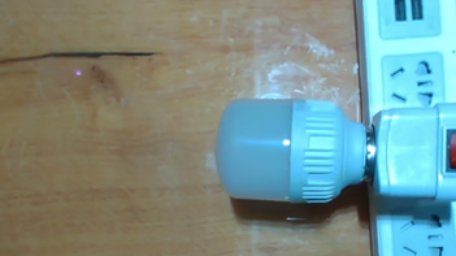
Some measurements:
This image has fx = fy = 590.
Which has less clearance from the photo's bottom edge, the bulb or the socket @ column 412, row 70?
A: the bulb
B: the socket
A
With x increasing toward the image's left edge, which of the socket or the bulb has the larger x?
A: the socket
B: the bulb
B
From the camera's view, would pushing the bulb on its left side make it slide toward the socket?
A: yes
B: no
A
